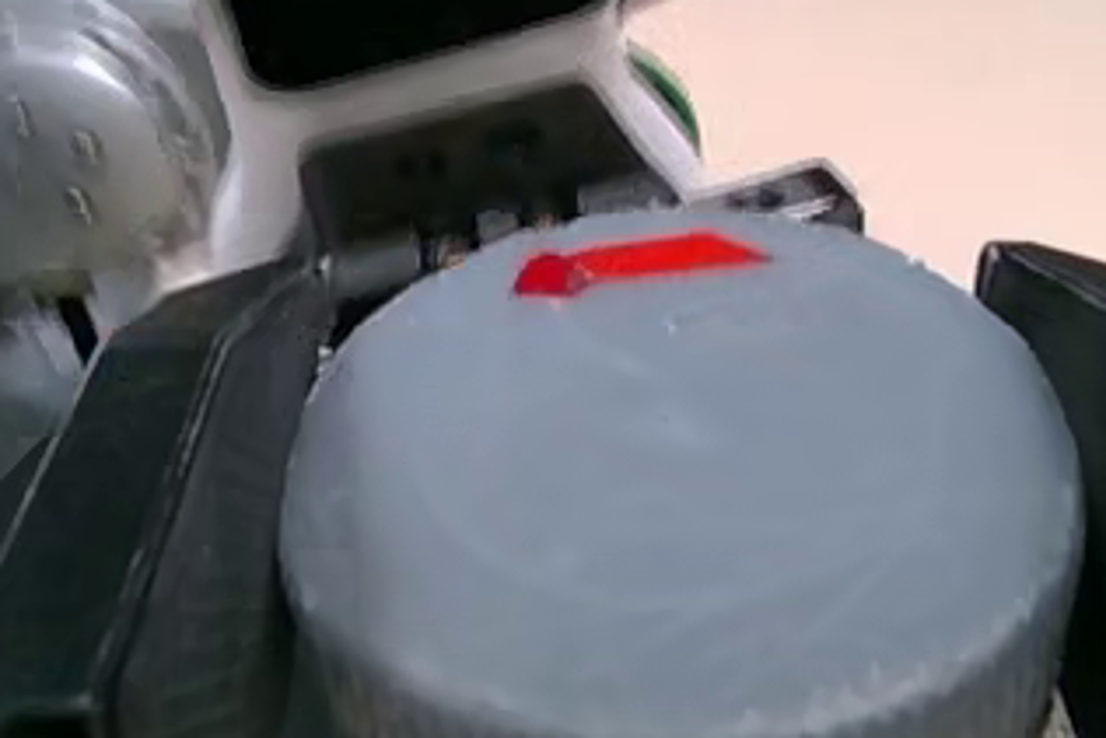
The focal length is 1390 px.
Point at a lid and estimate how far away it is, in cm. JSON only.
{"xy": [680, 536], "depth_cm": 7.5}
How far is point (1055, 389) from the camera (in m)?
0.087
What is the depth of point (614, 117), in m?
0.156
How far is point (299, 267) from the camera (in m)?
0.095
